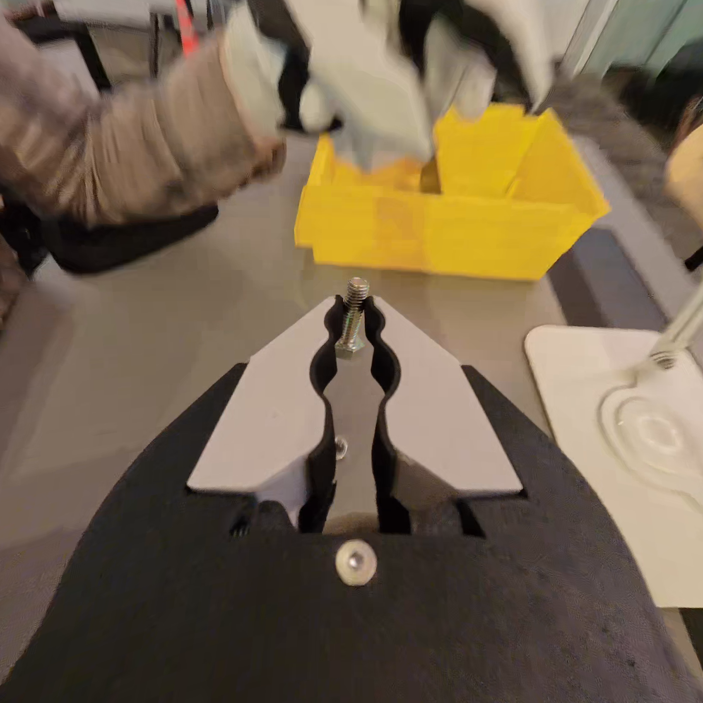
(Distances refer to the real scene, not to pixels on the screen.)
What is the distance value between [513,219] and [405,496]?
0.315 meters

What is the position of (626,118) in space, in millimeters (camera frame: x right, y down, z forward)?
(2797, -2387, 3219)

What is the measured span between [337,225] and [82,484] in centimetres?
30.1

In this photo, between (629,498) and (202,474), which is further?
(629,498)

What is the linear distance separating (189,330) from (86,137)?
0.187 m

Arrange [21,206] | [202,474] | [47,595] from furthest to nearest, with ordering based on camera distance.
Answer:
[21,206] → [47,595] → [202,474]

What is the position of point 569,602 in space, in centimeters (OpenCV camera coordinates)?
(3.0, 3.4, 4.8)

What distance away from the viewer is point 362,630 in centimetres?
4.5

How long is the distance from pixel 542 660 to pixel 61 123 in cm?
42.3

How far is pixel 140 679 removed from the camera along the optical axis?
0.137 feet

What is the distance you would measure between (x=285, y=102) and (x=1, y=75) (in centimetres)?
27.1

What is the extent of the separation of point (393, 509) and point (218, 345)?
0.697 feet

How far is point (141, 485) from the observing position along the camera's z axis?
0.216 feet

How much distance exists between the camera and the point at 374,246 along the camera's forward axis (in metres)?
0.356

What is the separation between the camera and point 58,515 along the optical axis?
0.242 metres

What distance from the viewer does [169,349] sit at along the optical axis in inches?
12.49

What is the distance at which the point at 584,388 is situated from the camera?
310 millimetres

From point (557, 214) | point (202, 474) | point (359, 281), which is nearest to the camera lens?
point (202, 474)

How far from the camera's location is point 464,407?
82mm

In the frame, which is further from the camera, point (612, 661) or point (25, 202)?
point (25, 202)

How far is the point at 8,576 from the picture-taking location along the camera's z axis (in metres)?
0.223

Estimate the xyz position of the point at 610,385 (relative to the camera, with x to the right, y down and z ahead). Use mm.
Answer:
(244, 30, 314)

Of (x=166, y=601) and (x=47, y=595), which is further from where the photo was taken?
(x=47, y=595)
